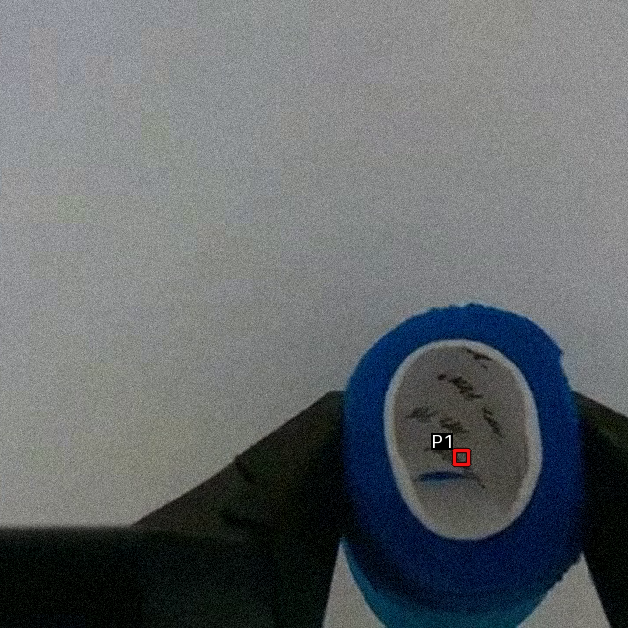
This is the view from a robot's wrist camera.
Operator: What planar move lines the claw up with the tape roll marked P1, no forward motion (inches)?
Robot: right by 0.1 in, down by 0.6 in
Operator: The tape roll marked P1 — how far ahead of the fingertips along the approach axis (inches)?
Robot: 0.2 in
